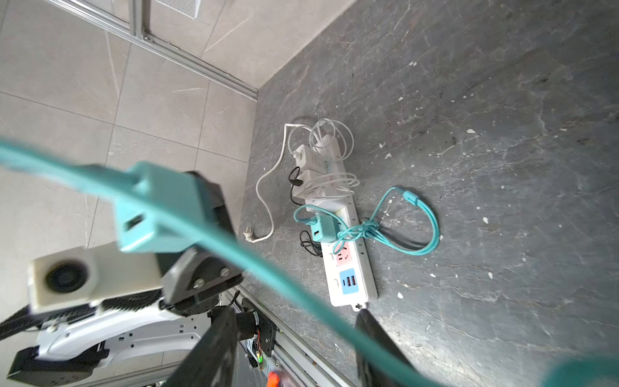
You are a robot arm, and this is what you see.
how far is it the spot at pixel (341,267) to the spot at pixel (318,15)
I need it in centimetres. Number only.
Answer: 59.0
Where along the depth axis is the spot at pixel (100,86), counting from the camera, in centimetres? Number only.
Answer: 66.7
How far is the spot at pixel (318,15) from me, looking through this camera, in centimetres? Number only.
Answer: 56.8
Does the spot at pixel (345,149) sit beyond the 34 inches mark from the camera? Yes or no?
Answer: no
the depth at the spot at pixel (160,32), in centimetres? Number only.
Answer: 71.0
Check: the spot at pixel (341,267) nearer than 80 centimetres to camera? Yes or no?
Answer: yes
